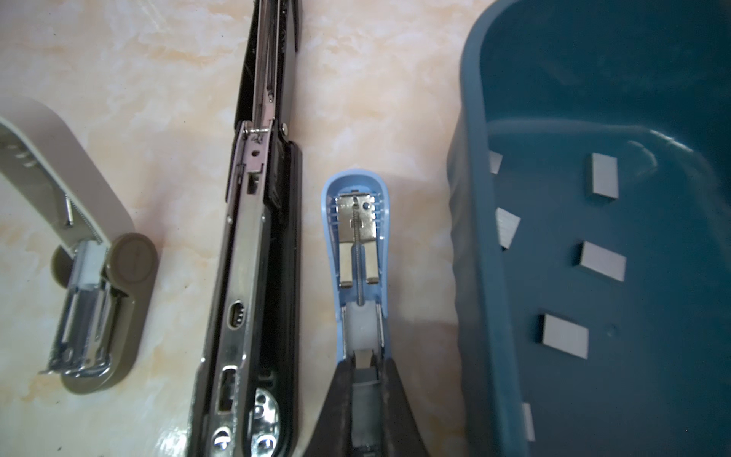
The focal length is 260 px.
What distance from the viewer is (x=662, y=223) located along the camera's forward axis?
131 mm

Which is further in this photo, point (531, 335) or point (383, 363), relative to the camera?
point (531, 335)

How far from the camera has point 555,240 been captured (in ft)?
0.424

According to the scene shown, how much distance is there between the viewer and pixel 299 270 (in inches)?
5.16

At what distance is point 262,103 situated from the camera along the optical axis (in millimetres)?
136

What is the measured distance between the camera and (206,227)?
143 mm

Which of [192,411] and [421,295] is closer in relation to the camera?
[192,411]

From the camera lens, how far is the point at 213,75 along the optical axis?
0.179m

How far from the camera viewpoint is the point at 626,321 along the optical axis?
117 millimetres

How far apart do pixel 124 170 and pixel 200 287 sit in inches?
3.54

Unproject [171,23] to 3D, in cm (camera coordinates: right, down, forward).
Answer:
(-14.8, -14.8, 19.7)

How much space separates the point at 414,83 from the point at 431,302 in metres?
0.134

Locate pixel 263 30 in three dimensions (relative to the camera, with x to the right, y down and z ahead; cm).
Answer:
(-6.0, -11.1, 15.2)

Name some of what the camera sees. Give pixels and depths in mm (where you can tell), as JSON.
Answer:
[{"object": "teal tray", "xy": [472, 257]}, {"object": "blue stapler", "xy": [358, 237], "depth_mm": 105}]

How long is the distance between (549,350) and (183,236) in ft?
0.623

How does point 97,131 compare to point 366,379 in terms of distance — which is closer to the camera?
point 366,379

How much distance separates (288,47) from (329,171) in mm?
75

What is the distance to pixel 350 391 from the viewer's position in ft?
0.258
